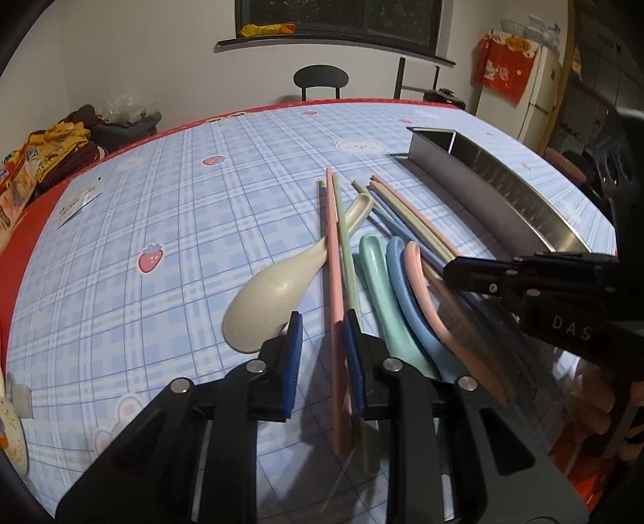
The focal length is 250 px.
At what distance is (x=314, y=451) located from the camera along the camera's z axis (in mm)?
93

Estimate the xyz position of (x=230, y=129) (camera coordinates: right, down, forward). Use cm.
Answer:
(-15.0, -21.2, 34.8)

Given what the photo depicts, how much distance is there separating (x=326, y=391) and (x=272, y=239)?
11.4 cm

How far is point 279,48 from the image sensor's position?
2.779 ft

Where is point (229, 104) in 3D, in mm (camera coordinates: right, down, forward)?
(-439, -733, 955)

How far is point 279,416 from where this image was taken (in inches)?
2.58

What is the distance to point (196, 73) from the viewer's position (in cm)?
76.8

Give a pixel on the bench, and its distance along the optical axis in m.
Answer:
(181,225), 0.191 m

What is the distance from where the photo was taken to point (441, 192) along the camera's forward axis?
241 mm

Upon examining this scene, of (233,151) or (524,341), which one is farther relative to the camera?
(233,151)

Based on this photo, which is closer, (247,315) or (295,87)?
(247,315)

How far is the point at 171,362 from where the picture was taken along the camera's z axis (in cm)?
11.6

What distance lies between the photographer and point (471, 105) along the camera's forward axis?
1.556 metres

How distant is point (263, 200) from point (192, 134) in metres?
0.264

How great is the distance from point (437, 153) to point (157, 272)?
0.292 metres

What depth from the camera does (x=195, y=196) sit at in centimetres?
22.0

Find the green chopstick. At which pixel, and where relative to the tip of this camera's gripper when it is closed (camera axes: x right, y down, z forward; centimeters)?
(345, 245), offset (1.6, -4.3, 3.6)

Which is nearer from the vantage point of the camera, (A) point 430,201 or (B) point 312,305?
(B) point 312,305

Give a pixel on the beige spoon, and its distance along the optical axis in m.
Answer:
[265,298], 0.131 m

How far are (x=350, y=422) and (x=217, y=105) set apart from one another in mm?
1258
